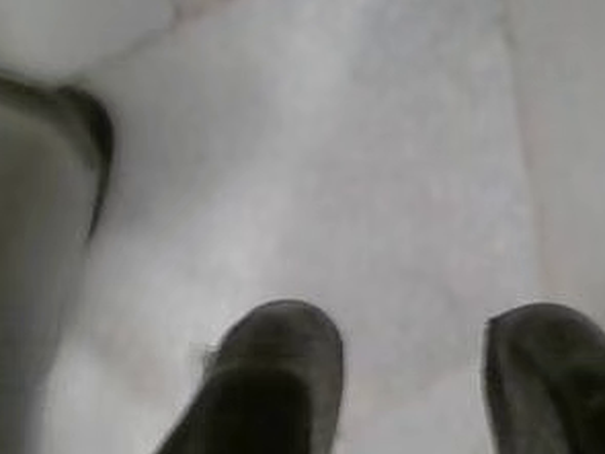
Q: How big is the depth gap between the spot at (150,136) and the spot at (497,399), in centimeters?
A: approximately 50.6 cm
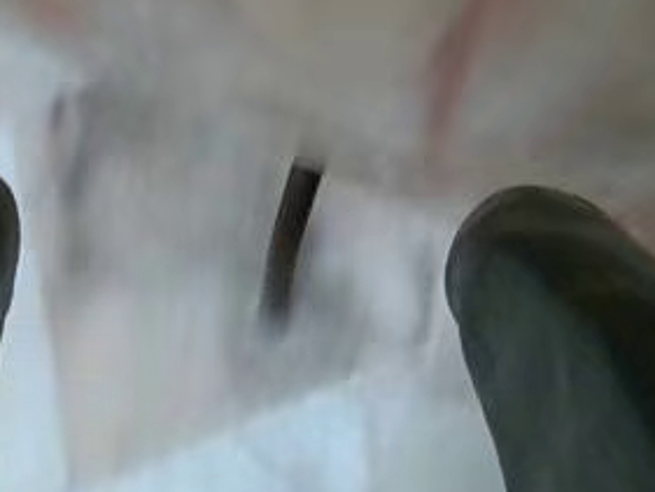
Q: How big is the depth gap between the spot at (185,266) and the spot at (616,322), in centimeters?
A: approximately 67.1 cm
